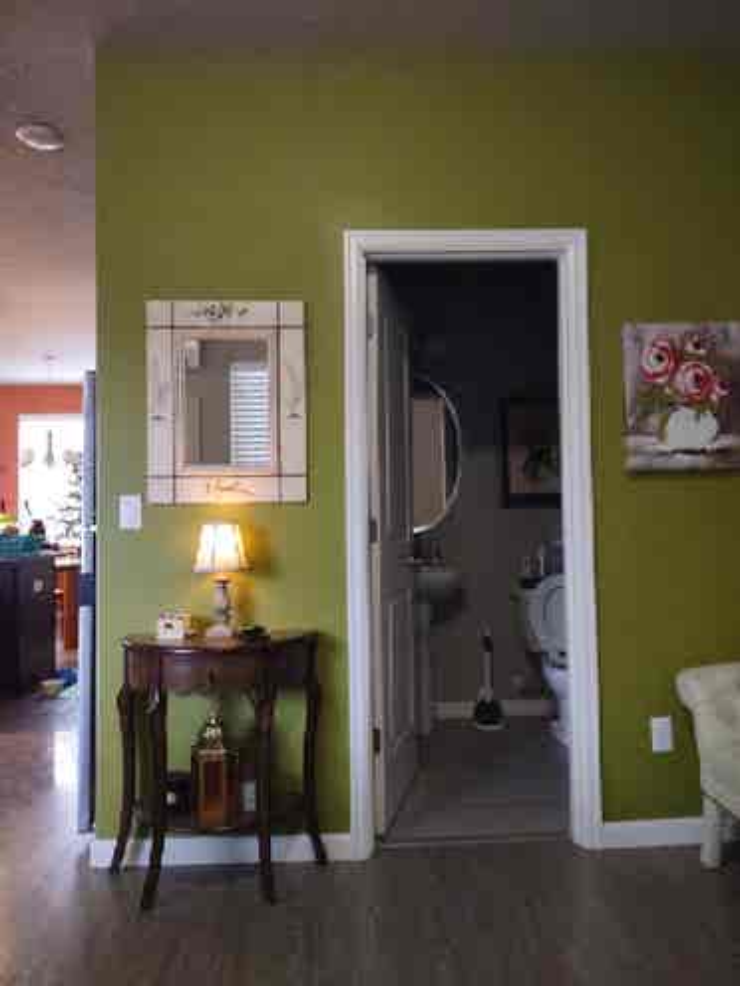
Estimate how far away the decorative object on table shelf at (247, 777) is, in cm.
268.9
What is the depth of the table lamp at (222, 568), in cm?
254.6
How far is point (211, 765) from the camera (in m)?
2.486
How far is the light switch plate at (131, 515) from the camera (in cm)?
270.7
